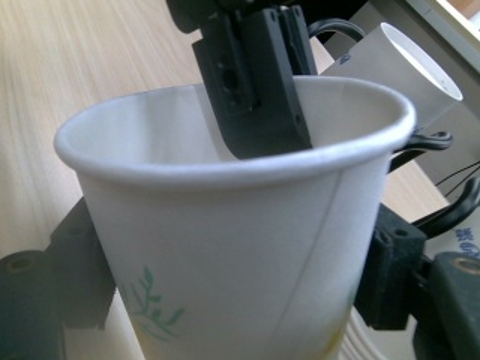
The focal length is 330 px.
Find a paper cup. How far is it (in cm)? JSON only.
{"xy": [386, 60], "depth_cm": 14.6}
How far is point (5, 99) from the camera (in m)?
0.206
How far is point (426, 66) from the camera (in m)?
0.160
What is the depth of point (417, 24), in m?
1.349
